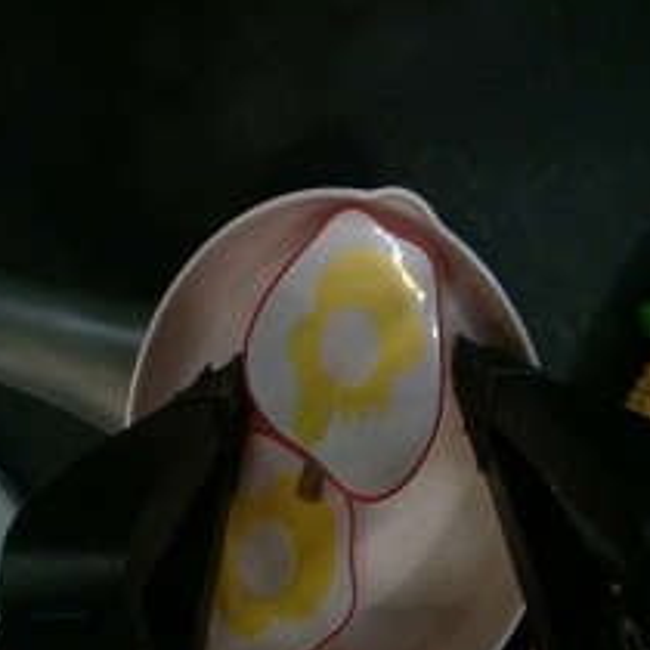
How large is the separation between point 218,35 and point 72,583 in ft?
0.424

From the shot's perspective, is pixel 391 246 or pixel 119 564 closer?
pixel 119 564

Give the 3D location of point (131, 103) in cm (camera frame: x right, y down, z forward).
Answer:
(-6.5, -5.5, 16.1)

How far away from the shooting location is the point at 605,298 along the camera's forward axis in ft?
0.491

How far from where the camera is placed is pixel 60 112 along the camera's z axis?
16.4 centimetres

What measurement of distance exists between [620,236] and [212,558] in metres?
0.136

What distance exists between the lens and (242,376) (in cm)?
13.5

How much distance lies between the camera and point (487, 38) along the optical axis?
0.477 ft

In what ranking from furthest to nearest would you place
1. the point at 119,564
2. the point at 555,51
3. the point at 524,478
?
1. the point at 555,51
2. the point at 524,478
3. the point at 119,564

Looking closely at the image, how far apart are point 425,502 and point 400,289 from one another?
0.051 meters

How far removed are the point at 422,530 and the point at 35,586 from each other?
10.6 centimetres

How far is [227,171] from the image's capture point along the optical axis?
15.9 cm

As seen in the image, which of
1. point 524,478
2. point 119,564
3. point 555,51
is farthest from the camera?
point 555,51

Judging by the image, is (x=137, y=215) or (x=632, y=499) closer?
(x=632, y=499)

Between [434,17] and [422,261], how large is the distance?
0.061 meters

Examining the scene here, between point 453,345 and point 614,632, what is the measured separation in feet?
0.224

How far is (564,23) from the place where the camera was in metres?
0.142

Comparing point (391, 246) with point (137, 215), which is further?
point (137, 215)

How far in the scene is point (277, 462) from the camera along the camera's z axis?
138 mm

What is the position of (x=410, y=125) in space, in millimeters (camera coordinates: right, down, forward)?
(27, -47, 151)

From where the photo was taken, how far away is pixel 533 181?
14.8cm

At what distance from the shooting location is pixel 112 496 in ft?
0.259

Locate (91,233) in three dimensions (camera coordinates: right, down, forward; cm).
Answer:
(-8.1, -2.4, 16.7)
